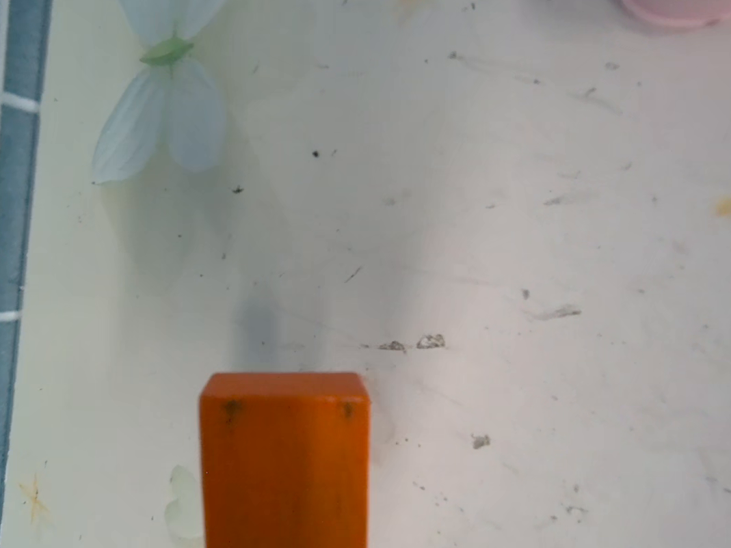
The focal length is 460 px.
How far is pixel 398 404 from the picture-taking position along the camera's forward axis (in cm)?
15.6

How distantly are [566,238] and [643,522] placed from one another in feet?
0.24

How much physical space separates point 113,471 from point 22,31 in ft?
0.75

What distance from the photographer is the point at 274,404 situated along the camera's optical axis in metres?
0.07

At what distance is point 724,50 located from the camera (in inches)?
5.01

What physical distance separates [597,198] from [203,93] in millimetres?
144

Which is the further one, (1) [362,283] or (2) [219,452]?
(1) [362,283]

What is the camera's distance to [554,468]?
140mm

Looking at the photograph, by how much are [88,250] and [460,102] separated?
0.19 m

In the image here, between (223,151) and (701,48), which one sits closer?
(701,48)

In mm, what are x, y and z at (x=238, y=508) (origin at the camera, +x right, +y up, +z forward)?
(-21, -37, 71)

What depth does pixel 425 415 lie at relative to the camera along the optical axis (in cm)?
15.3

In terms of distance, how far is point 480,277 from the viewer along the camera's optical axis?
147 mm

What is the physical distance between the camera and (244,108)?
180 mm

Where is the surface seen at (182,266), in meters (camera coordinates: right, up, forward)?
(-0.081, 0.003, 0.194)

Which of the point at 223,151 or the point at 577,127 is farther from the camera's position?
the point at 223,151

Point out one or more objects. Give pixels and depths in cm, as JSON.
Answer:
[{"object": "orange block", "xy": [282, 471], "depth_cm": 7.2}]

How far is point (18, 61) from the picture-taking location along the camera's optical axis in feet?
0.77
